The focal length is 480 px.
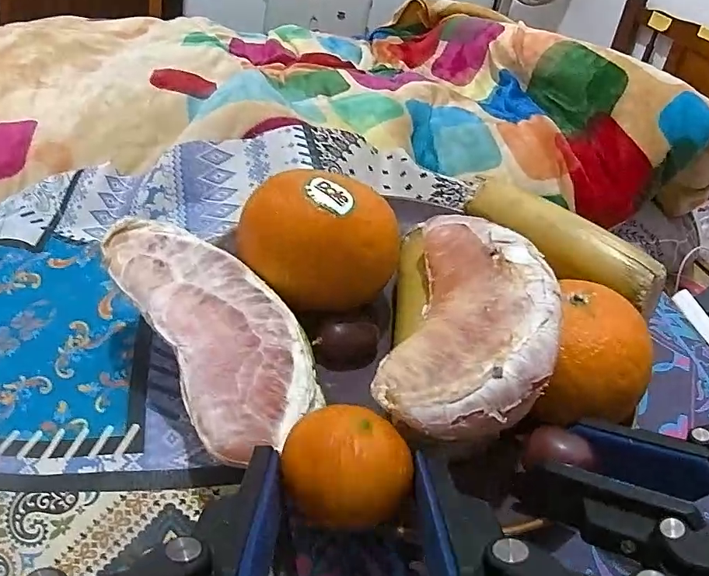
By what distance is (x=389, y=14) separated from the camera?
6.013ft

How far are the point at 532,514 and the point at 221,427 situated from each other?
0.096m

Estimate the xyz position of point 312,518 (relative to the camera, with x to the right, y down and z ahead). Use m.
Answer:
(-0.010, 0.055, 0.106)

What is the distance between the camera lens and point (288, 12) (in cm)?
144.9

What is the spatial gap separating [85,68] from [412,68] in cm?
63.9

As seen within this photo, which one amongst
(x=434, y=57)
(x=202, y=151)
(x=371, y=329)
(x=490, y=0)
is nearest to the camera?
(x=371, y=329)

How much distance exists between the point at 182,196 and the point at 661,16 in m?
1.616

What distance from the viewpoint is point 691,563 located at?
7.4 cm

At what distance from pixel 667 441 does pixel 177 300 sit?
16.4 centimetres

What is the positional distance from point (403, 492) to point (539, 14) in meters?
2.128

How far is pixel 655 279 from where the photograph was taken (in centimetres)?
18.1

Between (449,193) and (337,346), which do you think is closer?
(337,346)

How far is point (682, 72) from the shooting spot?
3.724 ft

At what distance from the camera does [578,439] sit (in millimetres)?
132

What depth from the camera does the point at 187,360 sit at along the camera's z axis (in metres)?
0.137

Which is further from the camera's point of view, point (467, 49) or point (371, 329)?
point (467, 49)

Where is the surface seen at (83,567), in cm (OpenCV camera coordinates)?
(-8.4, 8.3, 11.0)

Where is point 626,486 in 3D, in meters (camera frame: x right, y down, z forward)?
(0.074, 0.051, 0.106)

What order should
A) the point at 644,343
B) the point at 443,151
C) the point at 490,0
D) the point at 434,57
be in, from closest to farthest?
1. the point at 644,343
2. the point at 443,151
3. the point at 434,57
4. the point at 490,0

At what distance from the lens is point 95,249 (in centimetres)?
22.1

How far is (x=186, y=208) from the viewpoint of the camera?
0.369 meters

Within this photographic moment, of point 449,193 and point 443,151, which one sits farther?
point 443,151

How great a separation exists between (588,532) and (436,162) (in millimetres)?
472
